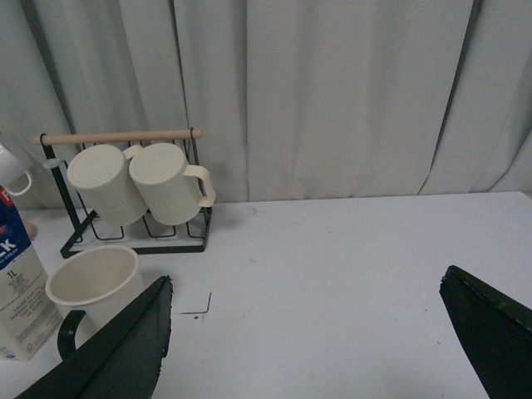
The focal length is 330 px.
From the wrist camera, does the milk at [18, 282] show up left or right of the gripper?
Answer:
left
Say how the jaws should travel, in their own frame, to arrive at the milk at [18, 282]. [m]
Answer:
0.270 m left, then 0.176 m down, then 0.181 m forward
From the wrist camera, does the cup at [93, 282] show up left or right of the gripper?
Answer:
left
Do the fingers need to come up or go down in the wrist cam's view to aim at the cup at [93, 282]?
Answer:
down
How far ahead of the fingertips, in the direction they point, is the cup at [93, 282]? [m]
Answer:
0.222 m
